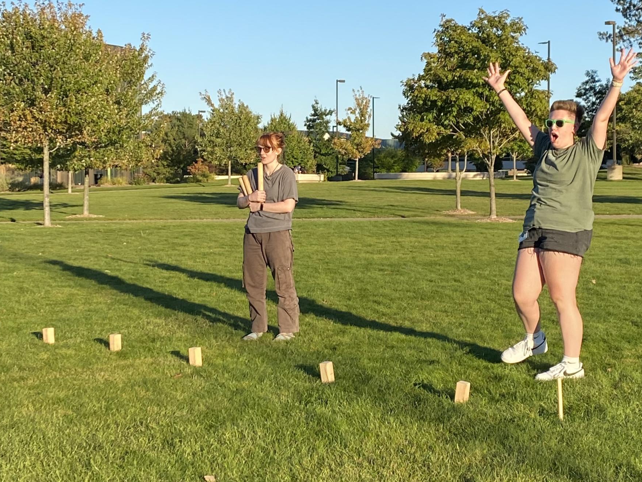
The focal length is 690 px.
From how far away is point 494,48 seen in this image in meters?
20.7

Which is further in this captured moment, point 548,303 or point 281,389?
point 548,303

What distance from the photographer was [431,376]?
15.5ft

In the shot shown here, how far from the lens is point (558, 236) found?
445cm

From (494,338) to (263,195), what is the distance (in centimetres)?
229

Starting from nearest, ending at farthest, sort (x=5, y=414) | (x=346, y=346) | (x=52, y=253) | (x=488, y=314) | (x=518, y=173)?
(x=5, y=414) < (x=346, y=346) < (x=488, y=314) < (x=52, y=253) < (x=518, y=173)

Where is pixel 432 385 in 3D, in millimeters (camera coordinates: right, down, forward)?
(729, 943, 4529)

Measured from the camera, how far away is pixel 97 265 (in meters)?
11.1

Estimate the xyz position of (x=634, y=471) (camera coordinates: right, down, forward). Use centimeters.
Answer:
(145, 107, 320)

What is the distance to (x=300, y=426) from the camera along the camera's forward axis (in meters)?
3.81

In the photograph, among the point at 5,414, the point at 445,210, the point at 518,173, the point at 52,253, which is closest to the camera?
the point at 5,414

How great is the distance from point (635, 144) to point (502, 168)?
88.3 feet

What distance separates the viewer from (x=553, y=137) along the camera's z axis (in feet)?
14.8

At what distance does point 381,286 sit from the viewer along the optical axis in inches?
346

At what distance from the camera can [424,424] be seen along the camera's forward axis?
3.80 m

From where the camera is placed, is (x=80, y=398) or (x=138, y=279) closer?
(x=80, y=398)

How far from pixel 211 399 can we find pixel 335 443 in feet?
3.53

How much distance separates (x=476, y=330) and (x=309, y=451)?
3.08 m

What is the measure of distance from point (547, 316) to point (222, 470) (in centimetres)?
447

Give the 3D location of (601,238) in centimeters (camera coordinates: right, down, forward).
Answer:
(585, -5, 1438)

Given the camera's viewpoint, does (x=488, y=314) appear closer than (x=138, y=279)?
Yes

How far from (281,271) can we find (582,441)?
3.07 m

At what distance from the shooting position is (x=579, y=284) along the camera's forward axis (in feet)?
28.5
